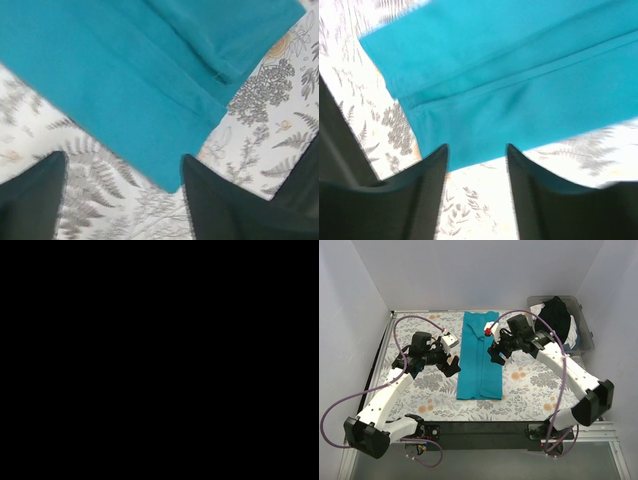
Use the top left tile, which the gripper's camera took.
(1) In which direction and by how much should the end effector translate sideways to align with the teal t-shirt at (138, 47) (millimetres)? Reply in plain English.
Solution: Roughly 14 mm to the right for the teal t-shirt at (138, 47).
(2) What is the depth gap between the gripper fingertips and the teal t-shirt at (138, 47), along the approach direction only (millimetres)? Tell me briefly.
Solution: 152 mm from the fingertips.
